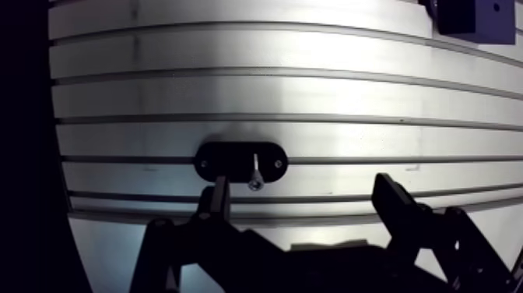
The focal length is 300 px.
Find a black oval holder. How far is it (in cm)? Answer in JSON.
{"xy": [221, 160], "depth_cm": 32.5}
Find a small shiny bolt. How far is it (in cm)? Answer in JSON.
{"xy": [255, 171], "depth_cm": 30.0}
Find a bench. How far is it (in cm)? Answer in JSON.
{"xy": [311, 93], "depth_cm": 31.9}
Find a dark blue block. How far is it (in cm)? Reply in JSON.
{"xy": [471, 17], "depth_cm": 22.9}
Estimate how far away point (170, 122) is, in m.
0.326
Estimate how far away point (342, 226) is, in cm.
35.7
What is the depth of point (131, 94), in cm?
31.6
